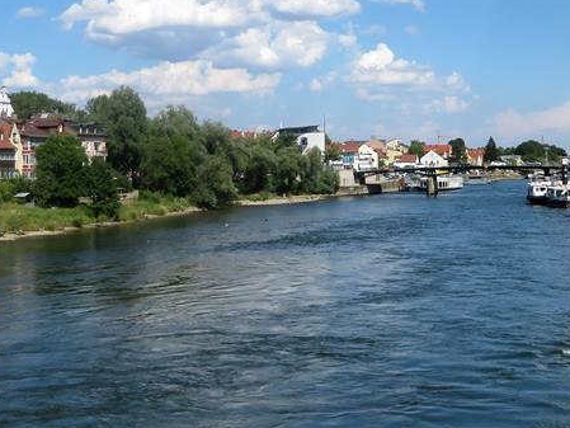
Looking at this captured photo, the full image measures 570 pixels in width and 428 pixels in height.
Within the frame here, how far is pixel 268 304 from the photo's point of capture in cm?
3419

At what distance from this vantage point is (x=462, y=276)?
41.5 meters

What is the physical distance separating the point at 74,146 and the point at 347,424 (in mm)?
63460

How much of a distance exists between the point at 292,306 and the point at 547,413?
15.2 m

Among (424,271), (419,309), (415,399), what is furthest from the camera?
(424,271)

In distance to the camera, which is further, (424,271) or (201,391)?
(424,271)

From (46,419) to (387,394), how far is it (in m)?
7.68

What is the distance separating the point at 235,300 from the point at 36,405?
14.9 metres

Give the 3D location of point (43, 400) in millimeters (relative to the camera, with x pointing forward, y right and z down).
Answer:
(20950, -5647, 4337)

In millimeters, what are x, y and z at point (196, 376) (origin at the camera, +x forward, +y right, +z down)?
(22936, -2278, 4089)

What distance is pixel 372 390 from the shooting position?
843 inches

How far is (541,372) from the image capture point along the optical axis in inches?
900

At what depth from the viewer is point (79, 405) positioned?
20.5 m

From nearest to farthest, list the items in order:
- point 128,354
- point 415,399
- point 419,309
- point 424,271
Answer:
point 415,399
point 128,354
point 419,309
point 424,271

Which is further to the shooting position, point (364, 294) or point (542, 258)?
point (542, 258)

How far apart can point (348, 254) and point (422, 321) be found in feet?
71.9

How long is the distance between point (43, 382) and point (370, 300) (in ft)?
50.5

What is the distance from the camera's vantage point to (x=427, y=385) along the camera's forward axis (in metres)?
21.8

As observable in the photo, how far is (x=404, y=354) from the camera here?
2512 centimetres

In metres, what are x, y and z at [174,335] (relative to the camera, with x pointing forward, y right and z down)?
(28.05, -3.47, 3.77)

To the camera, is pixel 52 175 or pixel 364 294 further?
pixel 52 175

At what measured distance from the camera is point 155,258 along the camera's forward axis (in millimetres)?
49847

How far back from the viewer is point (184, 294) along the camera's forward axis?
120 feet
